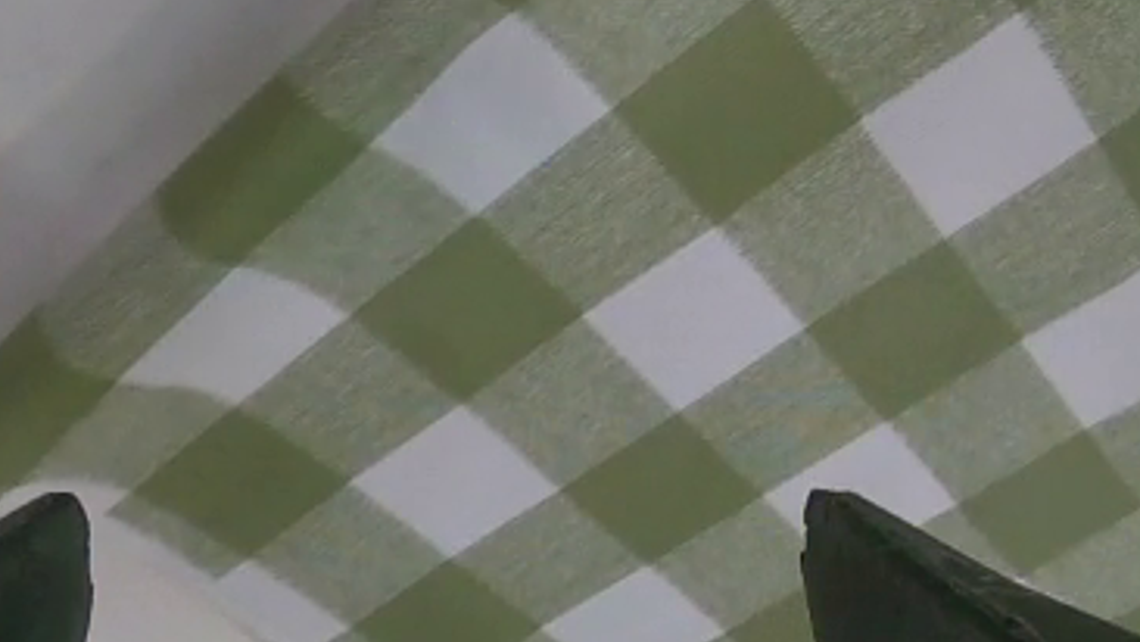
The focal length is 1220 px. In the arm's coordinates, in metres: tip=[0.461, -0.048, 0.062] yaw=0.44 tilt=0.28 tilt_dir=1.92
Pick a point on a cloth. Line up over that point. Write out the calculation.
Cloth: at (911, 104)
Spot straight below the gripper: (437, 332)
Gap right in the image ≈ 0.065 m
Gap up in the image ≈ 0.036 m
Image right, in the arm's axes = (cos(yaw), sin(yaw)) = (cos(0.44), sin(0.44)) = (0.905, 0.426)
Image up, in the arm's axes = (-sin(yaw), cos(yaw)) = (-0.426, 0.905)
Move = gap right * image right + gap up * image up = 0.065 * (0.905, 0.426) + 0.036 * (-0.426, 0.905) = (0.043, 0.060) m
New position = tip + move = (0.461, -0.048) + (0.043, 0.060) = (0.504, 0.012) m
Distance to move = sqrt(0.043^2 + 0.060^2) = 0.074 m
Lined up to begin with (within 0.02 m)? 0.074 >= 0.02, so no
